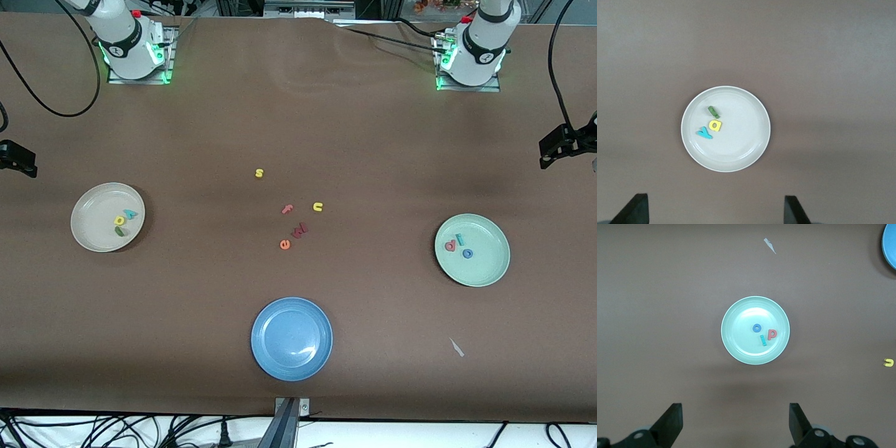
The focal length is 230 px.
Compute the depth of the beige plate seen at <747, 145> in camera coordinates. 54.1 cm
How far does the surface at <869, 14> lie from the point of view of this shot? 51.0 cm
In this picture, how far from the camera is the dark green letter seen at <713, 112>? 51.3 cm
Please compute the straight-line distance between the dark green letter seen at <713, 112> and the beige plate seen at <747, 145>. 11.2 cm
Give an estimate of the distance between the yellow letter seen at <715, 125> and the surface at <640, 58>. 22.0 cm
